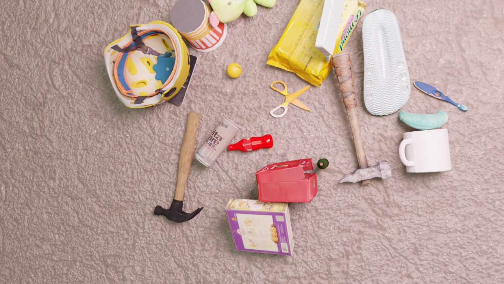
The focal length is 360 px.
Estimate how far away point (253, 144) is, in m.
0.935
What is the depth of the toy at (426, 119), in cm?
82.6
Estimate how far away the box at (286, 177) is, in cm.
86.5
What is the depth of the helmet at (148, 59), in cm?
97.1
